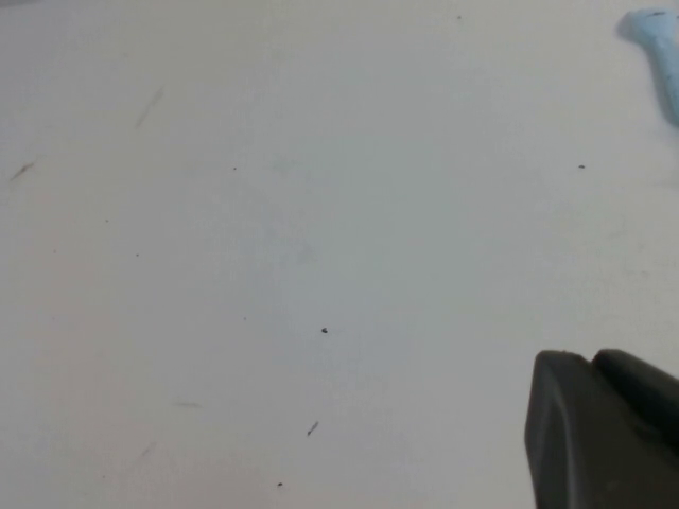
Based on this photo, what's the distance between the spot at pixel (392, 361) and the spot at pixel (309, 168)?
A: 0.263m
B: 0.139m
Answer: B
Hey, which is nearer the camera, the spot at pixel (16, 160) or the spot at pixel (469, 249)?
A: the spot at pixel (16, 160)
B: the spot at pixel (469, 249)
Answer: B
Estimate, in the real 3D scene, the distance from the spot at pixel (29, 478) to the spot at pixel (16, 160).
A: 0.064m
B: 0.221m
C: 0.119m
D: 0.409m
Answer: B
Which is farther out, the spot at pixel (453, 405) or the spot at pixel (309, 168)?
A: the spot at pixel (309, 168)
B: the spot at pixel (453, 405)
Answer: A
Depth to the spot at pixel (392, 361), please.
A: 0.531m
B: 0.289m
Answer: B
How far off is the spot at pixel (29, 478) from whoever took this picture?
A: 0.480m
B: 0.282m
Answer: B
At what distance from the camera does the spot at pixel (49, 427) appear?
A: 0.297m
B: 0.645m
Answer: A
